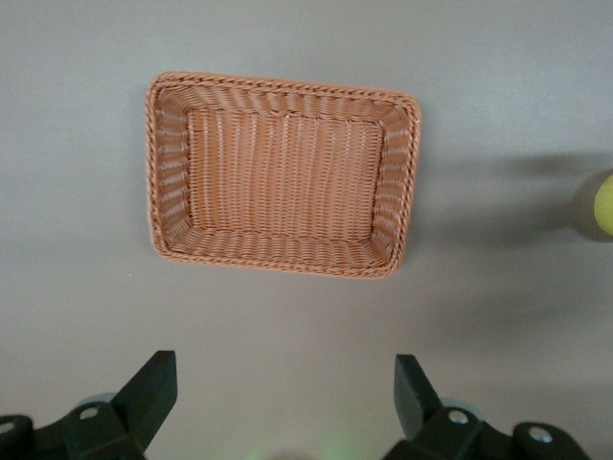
Q: What lateral and vertical jog brings the TCP onto the line toward the brown basket at (x=278, y=174), in cm?
A: left 3.5cm and up 11.4cm
Q: How much approach distance remains between the fingertips and the brown basket at (x=278, y=174), in cm?
A: 38.2cm
